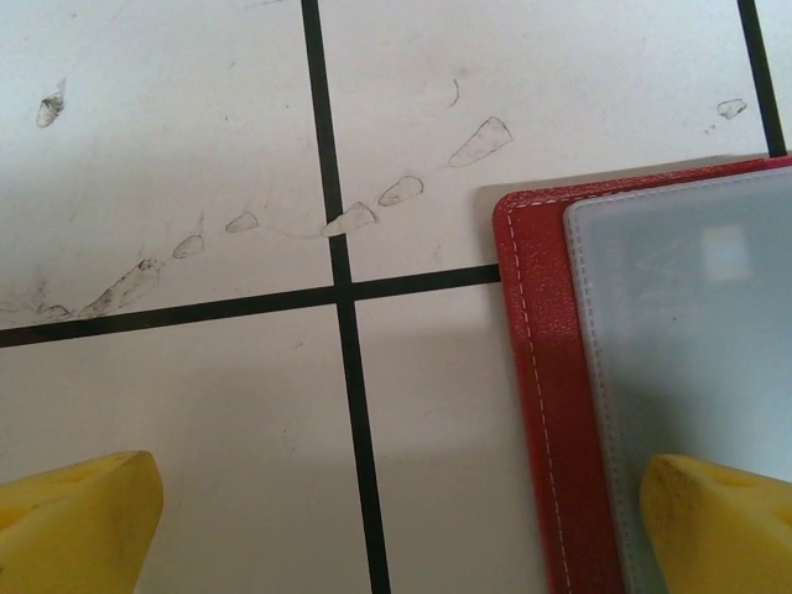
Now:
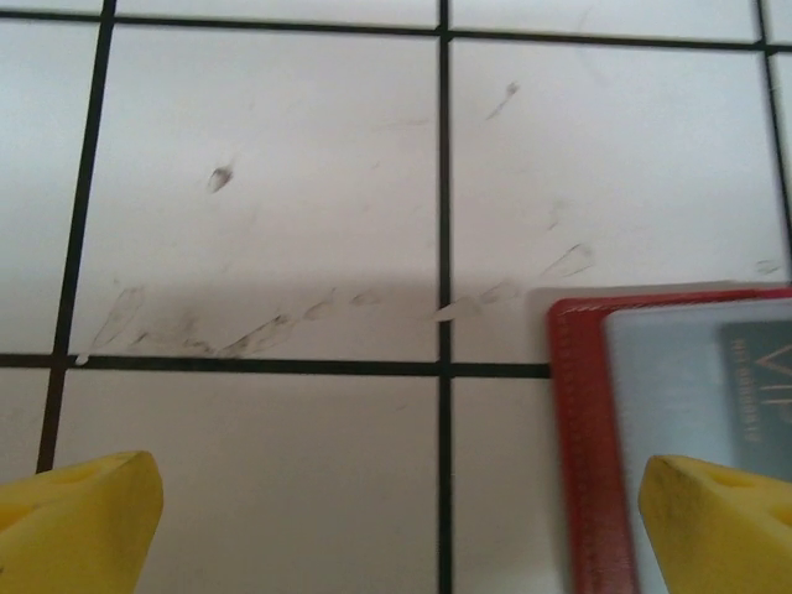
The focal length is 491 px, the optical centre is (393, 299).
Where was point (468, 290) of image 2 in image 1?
[361, 193]
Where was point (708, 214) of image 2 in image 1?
[651, 54]
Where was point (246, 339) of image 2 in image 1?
[109, 293]
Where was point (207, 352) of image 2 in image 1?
[66, 314]
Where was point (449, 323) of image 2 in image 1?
[343, 237]
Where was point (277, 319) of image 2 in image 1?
[141, 265]
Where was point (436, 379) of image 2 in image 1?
[334, 306]
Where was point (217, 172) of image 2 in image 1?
[45, 103]
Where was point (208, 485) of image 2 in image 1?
hidden
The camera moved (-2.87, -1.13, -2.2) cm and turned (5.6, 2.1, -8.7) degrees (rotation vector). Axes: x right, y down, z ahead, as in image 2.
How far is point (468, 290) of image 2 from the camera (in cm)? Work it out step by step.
In image 1: (361, 193)
Lens distortion: small
Corrected for the turn = (361, 193) rotated by (-5.6, -2.1, 8.7) degrees = (356, 237)
Parallax in x = 356 - 468 = -112 px
Pixels from centre = 356 - 393 = -37 px
Depth = (focal length * move right - pixels from centre * move ahead) / parallax = (491 * (-2.87) - (-37) * (-2.2)) / (-112) = (-1409.17 - 81.4) / (-112) = -1490.57 / (-112) = 13.3 cm
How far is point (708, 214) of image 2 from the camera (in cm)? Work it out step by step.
In image 1: (651, 54)
Lens distortion: small
Corrected for the turn = (651, 54) rotated by (-5.6, -2.1, 8.7) degrees = (648, 153)
Parallax in y = 153 - 214 = -61 px
Pixels from centre = 153 - 299 = -146 px
Depth = (focal length * move down - pixels from centre * move ahead) / parallax = (491 * (-1.13) - (-146) * (-2.2)) / (-61) = (-554.83 - 321.2) / (-61) = -876.03 / (-61) = 14.4 cm
